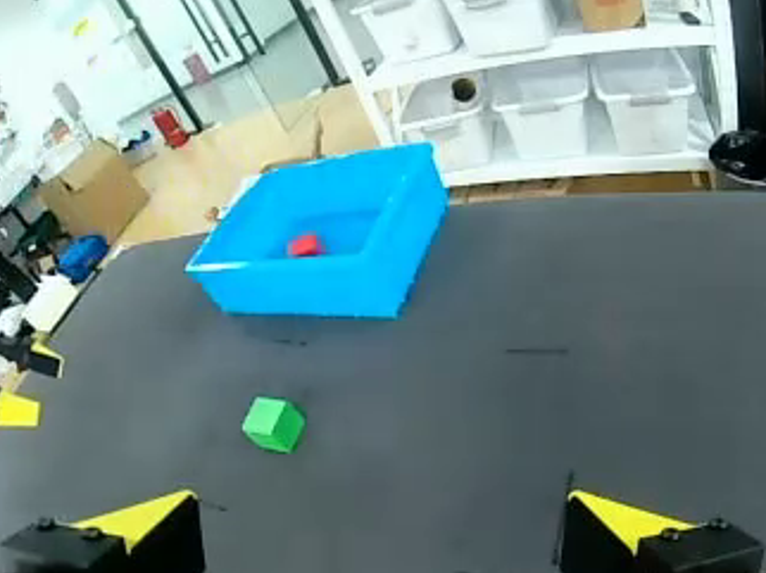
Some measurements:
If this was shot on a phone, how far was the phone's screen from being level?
52°
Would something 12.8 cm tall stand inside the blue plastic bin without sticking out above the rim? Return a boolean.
false
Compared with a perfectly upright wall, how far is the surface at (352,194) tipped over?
6°
